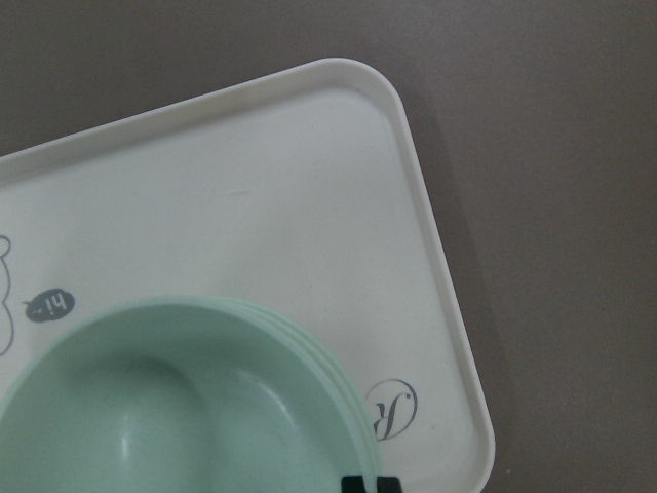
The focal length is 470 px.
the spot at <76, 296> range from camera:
249mm
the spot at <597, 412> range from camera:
222mm
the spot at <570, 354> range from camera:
224mm
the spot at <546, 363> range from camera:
225mm
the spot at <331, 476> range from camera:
196mm
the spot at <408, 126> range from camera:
227mm
